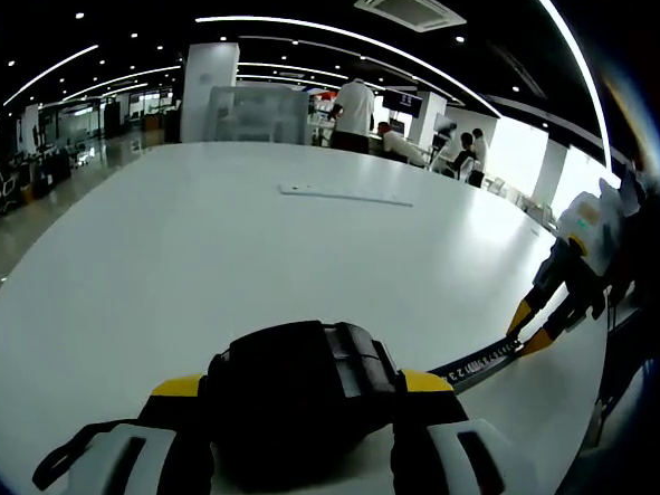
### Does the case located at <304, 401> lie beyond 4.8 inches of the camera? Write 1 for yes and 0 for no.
0

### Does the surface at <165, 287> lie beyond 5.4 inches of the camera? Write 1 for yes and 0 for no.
1

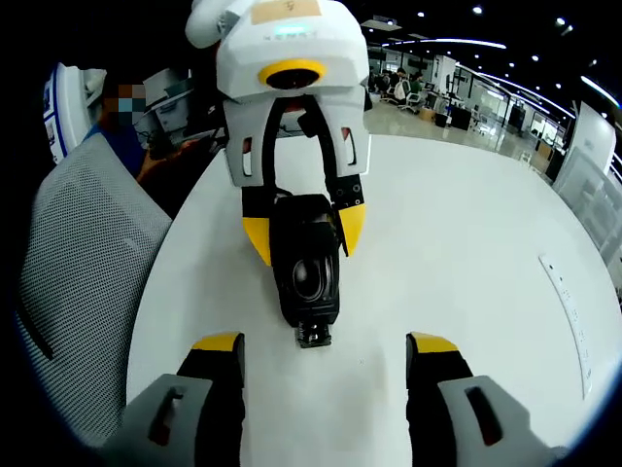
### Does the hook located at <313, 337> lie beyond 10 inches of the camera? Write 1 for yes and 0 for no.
0

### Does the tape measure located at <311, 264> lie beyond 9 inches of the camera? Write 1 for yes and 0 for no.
0

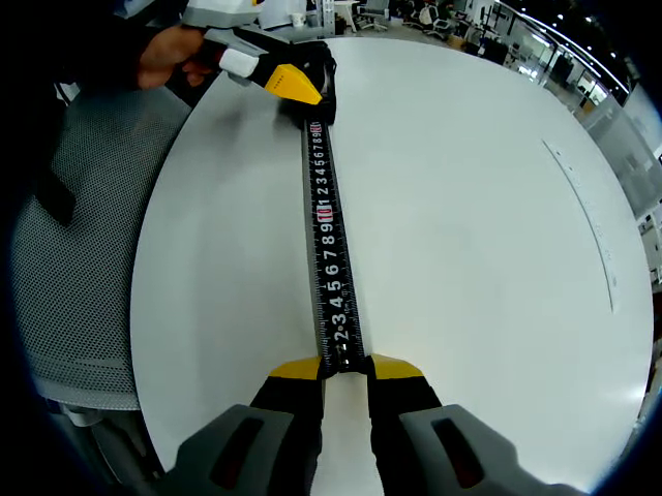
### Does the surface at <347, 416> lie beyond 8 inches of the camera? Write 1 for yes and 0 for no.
0

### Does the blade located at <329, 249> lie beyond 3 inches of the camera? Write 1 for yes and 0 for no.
1

